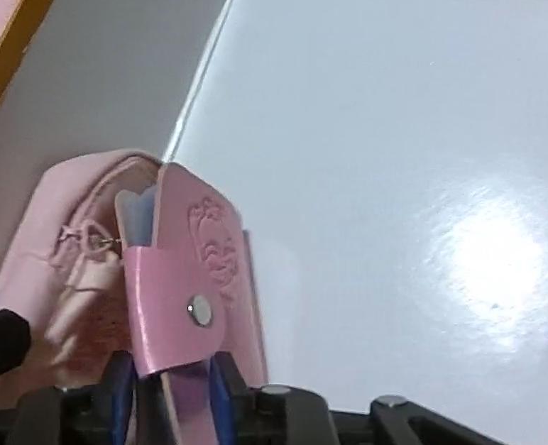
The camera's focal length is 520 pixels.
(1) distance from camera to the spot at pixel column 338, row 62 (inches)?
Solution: 10.0
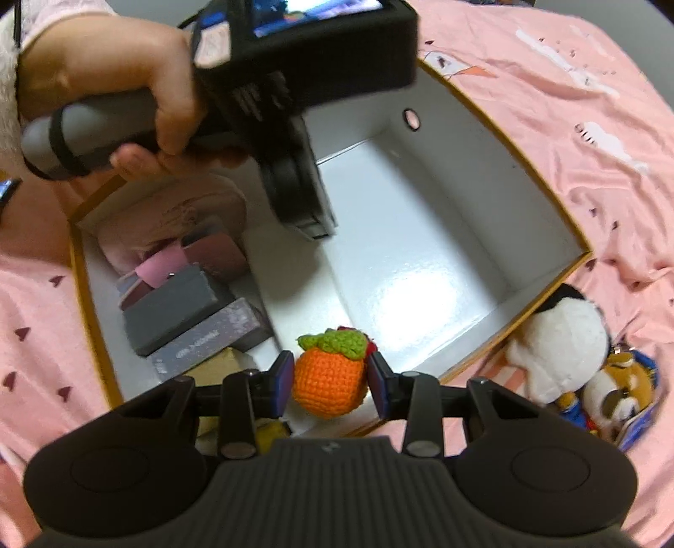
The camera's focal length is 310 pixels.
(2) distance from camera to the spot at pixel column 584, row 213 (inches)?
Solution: 9.0
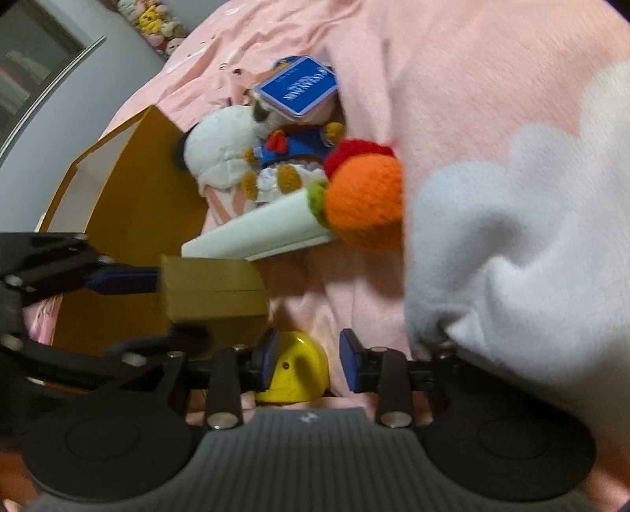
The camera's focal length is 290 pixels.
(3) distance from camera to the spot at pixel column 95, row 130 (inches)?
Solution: 48.3
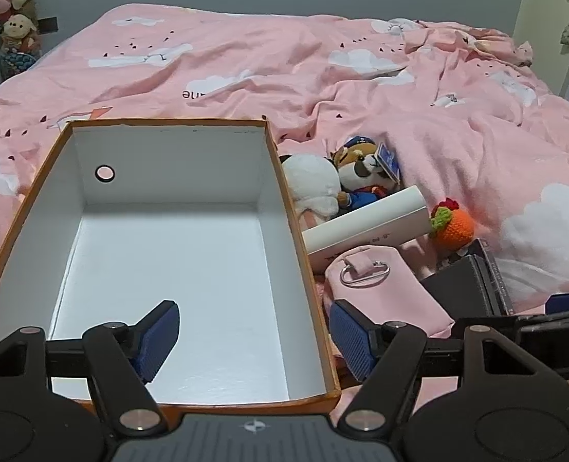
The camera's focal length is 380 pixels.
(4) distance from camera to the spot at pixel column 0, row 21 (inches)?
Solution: 56.2
